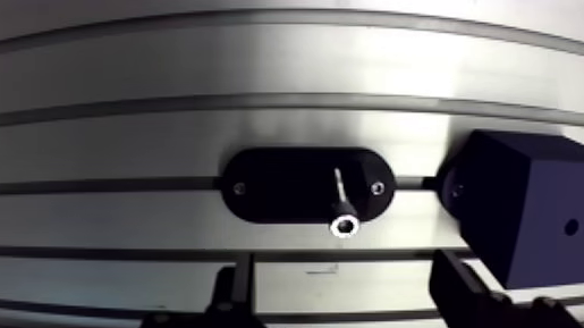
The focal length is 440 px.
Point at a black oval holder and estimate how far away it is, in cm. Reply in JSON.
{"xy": [278, 187], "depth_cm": 24.9}
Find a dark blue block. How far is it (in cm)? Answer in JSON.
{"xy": [527, 193], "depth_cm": 18.9}
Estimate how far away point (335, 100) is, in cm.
25.1
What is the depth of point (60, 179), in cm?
26.6
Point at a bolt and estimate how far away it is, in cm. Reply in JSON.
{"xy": [343, 213], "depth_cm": 21.4}
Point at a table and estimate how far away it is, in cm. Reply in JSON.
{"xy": [73, 136], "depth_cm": 25.6}
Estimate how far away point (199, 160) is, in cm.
26.1
